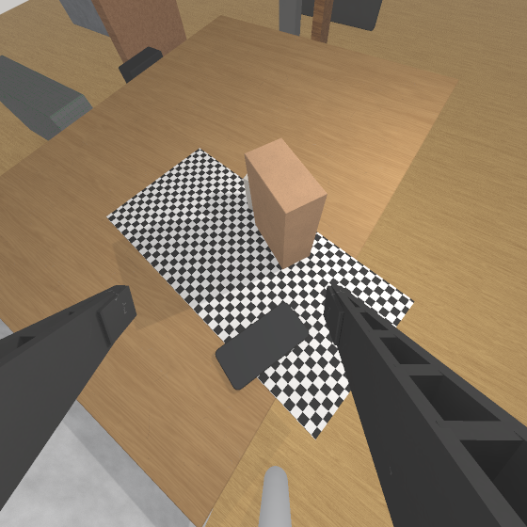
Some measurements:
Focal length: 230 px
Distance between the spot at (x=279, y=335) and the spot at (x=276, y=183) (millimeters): 259 mm
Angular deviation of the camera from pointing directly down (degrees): 24°
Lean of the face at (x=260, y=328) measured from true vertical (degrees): 90°
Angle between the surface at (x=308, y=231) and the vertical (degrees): 0°
